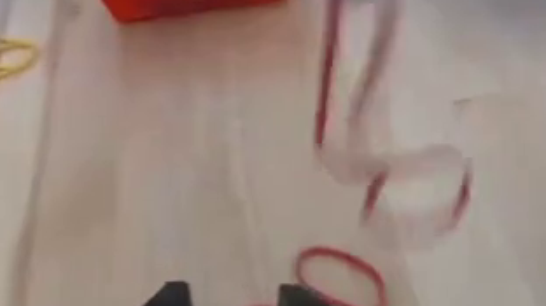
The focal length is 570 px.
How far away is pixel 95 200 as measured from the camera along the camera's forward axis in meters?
0.306

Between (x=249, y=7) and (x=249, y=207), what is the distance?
168mm

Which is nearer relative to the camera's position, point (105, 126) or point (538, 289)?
point (538, 289)

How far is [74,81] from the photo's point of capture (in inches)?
14.72

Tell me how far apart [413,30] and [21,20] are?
0.940 ft

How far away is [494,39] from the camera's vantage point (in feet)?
1.176

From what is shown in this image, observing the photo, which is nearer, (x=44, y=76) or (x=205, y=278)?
(x=205, y=278)

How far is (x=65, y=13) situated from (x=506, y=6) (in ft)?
0.989

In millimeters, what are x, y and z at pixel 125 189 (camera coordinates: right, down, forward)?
(-83, 20, 309)

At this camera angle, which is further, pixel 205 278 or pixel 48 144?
pixel 48 144

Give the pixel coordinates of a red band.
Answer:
(375,154)

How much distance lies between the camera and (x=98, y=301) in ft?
0.868

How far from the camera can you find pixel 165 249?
282mm

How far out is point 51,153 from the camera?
33.3 cm

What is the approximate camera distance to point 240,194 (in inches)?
11.83

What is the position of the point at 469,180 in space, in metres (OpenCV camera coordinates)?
(0.094, 0.015, 0.295)

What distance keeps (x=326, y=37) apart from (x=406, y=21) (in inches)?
1.95

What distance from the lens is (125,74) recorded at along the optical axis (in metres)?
0.373
